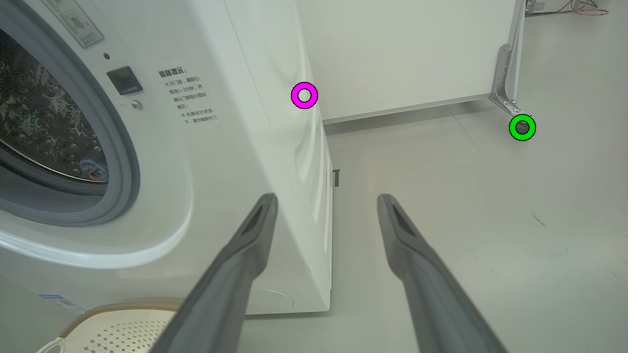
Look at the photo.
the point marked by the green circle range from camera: 30.9 in
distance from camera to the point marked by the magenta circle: 20.4 in
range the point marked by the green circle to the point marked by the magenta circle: 28.2 in
